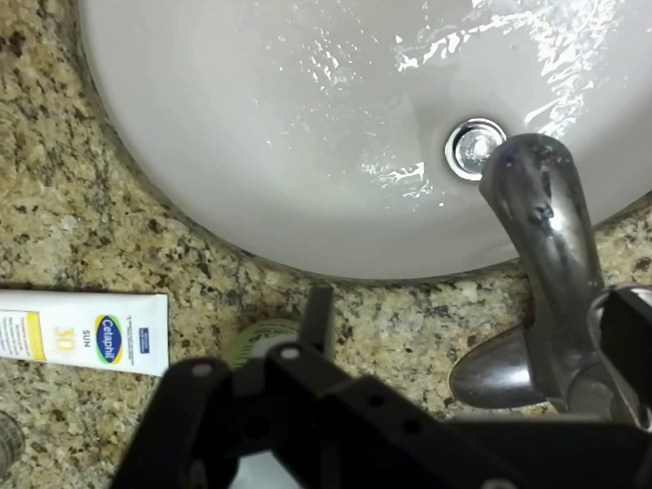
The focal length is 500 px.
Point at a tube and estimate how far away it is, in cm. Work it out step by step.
Position in the image: (56, 331)
Edges: (55, 363), (58, 291)
Apparent size = √((58 − 55)² + (363 − 291)²) = 72 px
Actual size ≈ 4.6 cm
Depth = focal length × actual size ÷ apparent size = 500 × 4.6 ÷ 72 = 31.9 cm
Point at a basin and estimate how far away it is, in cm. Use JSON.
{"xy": [269, 164], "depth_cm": 29.6}
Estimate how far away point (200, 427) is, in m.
0.091
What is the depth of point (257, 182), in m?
0.299
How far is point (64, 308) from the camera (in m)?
0.306
